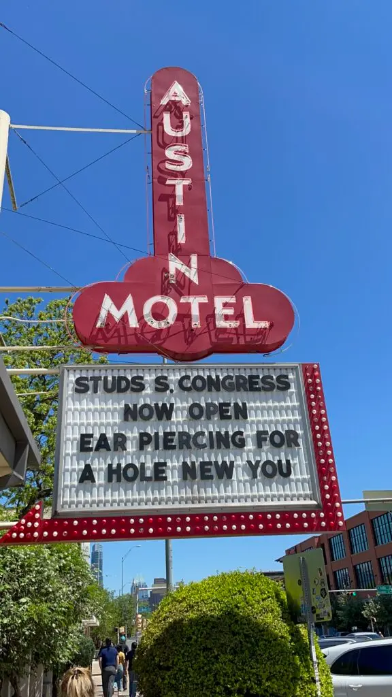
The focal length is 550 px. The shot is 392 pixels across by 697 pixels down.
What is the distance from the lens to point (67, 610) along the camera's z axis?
1222cm

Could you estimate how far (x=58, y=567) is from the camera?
13070 mm

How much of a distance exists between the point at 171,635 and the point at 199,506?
2.68 meters

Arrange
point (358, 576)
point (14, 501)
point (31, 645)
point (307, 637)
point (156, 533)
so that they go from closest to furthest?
point (156, 533)
point (307, 637)
point (31, 645)
point (14, 501)
point (358, 576)

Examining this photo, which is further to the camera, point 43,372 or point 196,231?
point 196,231

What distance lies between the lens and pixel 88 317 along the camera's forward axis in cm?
871

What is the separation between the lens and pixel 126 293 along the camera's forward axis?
9.09 meters

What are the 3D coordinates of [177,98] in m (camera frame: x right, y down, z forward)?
(-0.37, -5.13, 11.23)

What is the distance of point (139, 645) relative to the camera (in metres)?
9.13

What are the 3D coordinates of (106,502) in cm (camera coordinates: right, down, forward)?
(-114, 196, 695)

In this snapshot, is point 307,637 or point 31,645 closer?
point 307,637

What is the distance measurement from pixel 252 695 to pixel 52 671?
39.9ft

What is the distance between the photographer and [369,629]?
5572 cm

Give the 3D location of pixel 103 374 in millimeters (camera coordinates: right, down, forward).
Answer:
(-1316, 374, 7812)

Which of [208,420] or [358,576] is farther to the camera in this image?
[358,576]

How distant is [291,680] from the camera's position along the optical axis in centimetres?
784

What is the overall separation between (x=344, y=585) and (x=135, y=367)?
7006 centimetres

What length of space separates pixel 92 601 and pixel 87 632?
119 feet

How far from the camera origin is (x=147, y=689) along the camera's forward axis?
8.24m

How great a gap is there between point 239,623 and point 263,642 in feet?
1.37

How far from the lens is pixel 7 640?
10.2 m

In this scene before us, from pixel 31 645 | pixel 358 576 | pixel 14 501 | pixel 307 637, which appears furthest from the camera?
pixel 358 576

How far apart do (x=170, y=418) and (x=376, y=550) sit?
197ft
